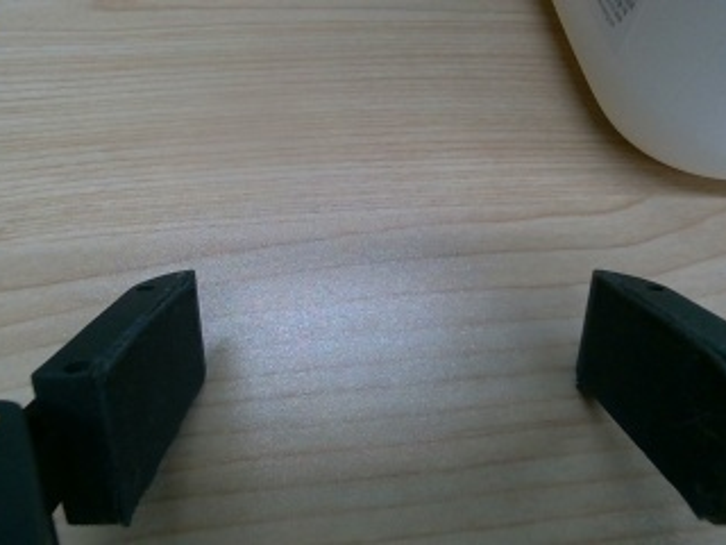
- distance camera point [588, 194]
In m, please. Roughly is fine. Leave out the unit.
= 0.13
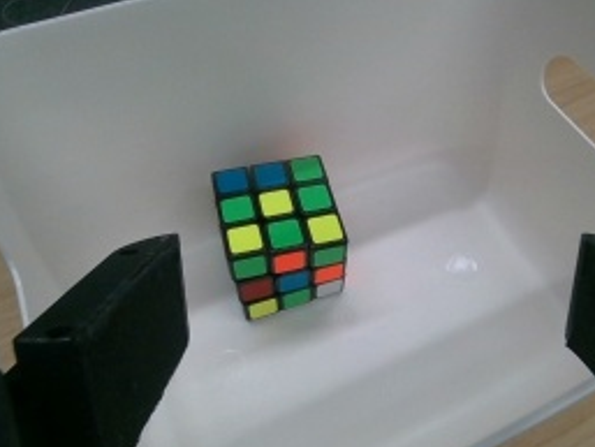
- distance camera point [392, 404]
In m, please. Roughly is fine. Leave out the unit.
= 0.25
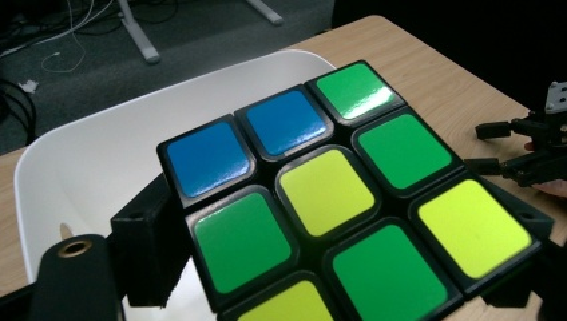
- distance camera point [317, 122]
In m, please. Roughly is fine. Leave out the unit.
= 0.06
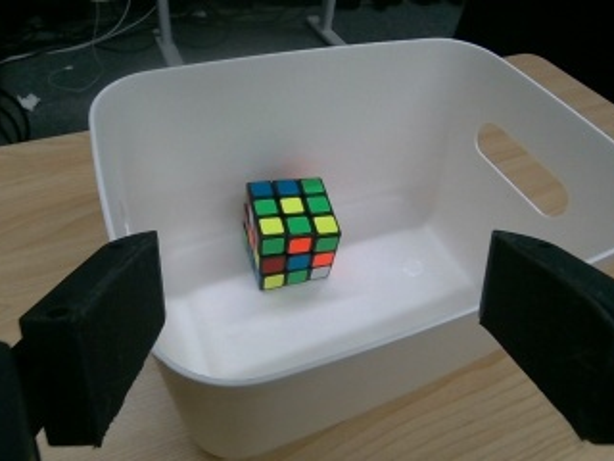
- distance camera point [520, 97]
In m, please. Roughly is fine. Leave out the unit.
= 0.28
